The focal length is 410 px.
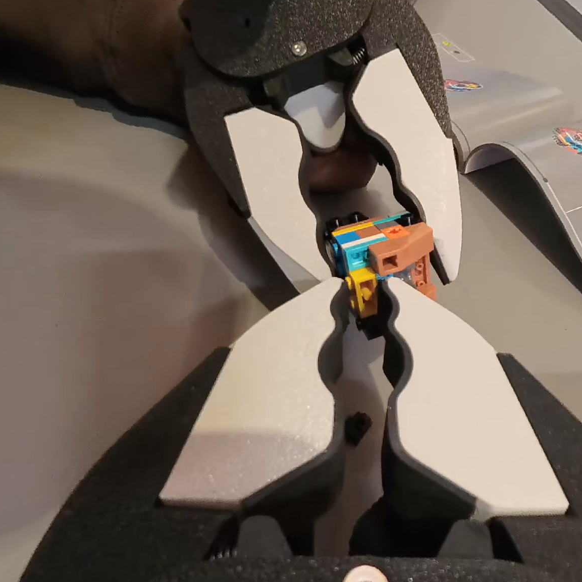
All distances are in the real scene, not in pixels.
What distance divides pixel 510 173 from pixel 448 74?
0.12 m

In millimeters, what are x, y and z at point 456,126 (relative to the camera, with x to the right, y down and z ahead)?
(118, -114, 271)

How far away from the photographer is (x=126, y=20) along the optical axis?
0.26 meters

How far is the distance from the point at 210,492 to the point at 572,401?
0.18 meters

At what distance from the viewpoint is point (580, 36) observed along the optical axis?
1.403 ft

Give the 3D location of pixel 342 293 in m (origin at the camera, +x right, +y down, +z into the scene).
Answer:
(0.017, 0.001, 0.120)

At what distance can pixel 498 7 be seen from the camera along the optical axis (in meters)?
0.46

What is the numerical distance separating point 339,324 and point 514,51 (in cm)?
43.7

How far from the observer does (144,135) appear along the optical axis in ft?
0.95

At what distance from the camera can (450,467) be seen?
64 mm

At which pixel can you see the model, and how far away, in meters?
[401,252], 0.131 meters

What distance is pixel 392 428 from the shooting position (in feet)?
0.24

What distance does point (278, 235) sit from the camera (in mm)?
160

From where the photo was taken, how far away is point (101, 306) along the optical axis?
20.9 centimetres
